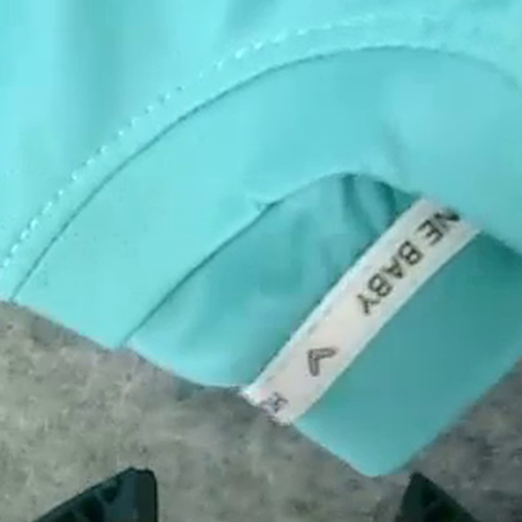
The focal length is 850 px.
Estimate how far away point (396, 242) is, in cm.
13.7
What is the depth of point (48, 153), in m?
0.143
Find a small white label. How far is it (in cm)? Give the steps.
Location: (358, 311)
Edges: (333, 287), (380, 331)
Size in pixels = √((380 − 333)² + (331 − 287)²) = 64 px
Physical size ≈ 1.1 cm
Distance from the camera = focal length × physical size / size in pixels = 850 × 1.1 / 64 = 14.6 cm
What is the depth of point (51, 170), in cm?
14.4
